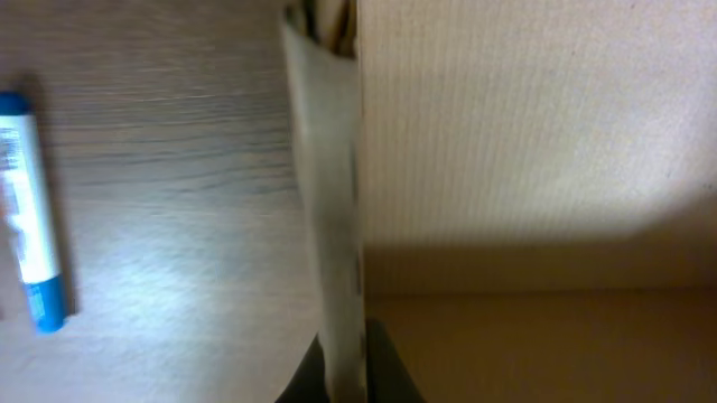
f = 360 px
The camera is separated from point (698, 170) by 16 centimetres.
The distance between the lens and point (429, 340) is 17 centimetres.
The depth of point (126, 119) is 17 centimetres.
